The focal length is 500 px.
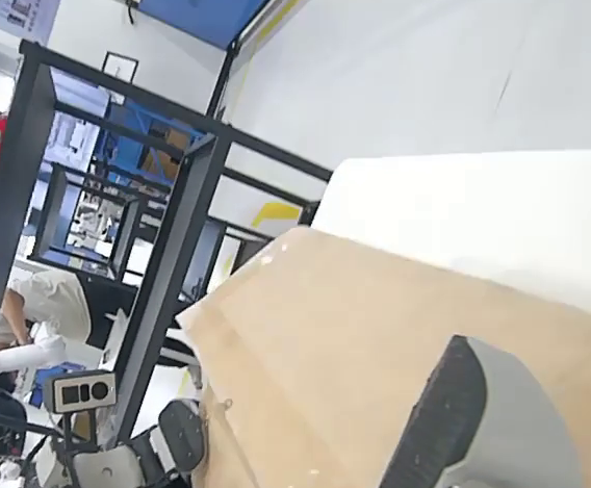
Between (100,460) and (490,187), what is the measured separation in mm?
395

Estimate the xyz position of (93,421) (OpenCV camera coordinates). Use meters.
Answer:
(-0.186, 0.168, 0.424)

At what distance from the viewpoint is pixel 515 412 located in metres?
0.077

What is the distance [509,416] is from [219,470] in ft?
1.110

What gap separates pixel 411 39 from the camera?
2.079m

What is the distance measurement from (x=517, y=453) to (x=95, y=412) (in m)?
0.444

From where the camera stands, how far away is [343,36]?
106.70 inches

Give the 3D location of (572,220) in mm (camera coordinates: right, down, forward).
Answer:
(191, -12, 389)

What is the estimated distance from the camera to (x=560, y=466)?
0.074 m

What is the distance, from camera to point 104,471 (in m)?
0.350

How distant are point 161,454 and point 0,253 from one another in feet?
2.348

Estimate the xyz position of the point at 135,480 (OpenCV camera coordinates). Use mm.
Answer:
(-124, 189, 359)

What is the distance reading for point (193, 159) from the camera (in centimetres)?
116.9

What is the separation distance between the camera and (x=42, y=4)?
3326 millimetres

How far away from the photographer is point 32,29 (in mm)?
3303

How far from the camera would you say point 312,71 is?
2931 millimetres
